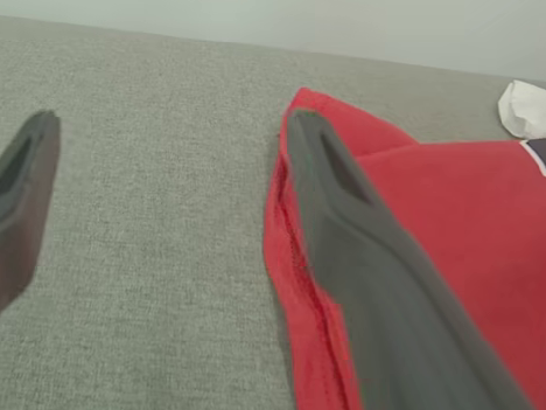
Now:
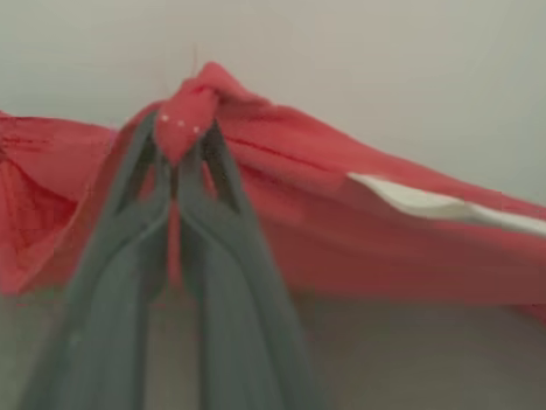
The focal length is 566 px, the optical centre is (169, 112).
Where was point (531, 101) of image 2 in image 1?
out of view
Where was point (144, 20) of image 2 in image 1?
out of view
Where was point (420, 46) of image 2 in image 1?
out of view
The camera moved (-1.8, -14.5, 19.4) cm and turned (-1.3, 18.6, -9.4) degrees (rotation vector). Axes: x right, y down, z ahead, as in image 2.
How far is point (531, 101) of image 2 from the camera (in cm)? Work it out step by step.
In image 1: out of view, so can't triangulate
Depth by eye ≈ 52.5 cm
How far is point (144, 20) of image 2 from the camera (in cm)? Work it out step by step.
In image 1: out of view, so can't triangulate
Depth by eye ≈ 41.2 cm
